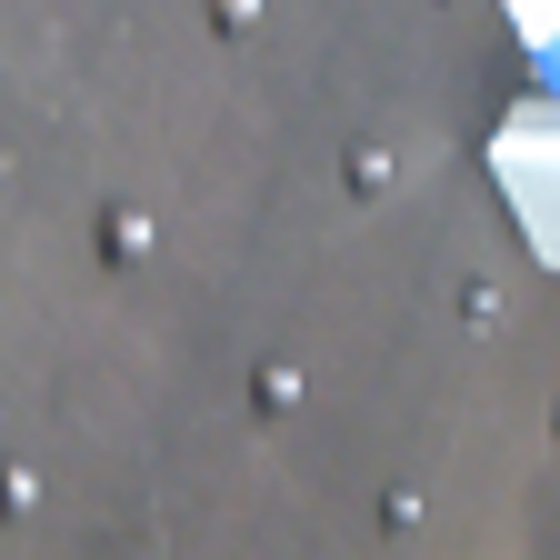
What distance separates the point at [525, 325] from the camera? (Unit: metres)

Roughly 0.152 metres.

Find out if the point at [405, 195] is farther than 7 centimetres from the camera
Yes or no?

Yes.

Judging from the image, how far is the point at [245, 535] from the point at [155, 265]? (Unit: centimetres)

Close to 2.8 centimetres.

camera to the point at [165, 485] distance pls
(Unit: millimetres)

Around 120 millimetres.

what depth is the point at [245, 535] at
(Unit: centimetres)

Somewhere near 12.7 centimetres.

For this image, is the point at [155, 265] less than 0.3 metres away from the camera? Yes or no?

Yes.

